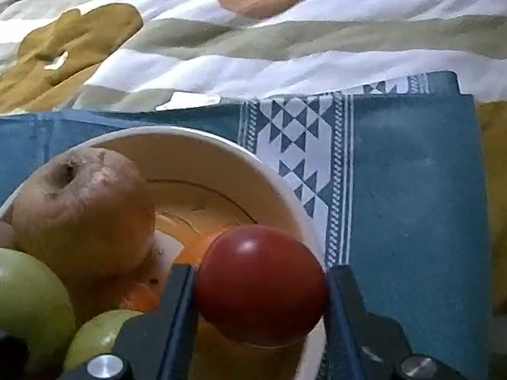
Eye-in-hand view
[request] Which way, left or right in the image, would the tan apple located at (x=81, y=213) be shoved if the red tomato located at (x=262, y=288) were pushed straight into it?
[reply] left
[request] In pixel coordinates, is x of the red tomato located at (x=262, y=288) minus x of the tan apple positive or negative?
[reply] positive
